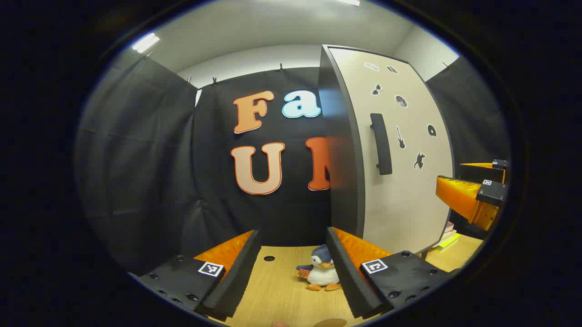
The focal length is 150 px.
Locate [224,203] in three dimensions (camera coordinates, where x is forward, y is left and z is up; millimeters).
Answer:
(795, 396, -267)

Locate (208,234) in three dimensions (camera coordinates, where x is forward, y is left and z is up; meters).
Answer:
(0.704, 0.505, -0.486)

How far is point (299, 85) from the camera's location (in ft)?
2.770

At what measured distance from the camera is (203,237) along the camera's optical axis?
666 millimetres

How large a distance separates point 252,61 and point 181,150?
3.277 ft

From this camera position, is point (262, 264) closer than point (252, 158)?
Yes

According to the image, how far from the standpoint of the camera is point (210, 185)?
0.780 metres

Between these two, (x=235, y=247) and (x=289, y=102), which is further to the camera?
(x=289, y=102)

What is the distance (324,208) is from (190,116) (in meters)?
1.101

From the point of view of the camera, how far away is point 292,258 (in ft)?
1.949

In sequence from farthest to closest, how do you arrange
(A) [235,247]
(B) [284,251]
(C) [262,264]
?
(B) [284,251] > (C) [262,264] > (A) [235,247]

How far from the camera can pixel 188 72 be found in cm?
92.5

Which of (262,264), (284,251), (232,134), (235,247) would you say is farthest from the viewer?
(232,134)

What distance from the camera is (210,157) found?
802mm

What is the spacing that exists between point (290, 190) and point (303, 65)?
107.3 cm

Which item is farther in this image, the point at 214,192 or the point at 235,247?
the point at 214,192

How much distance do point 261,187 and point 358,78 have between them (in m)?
0.696

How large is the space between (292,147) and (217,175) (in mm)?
486

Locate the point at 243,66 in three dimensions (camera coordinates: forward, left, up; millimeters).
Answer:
(924, 396, 950)

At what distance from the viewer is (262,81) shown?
865 mm

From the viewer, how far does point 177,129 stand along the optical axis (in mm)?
696

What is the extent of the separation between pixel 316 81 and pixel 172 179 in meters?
1.152

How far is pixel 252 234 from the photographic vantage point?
0.440ft
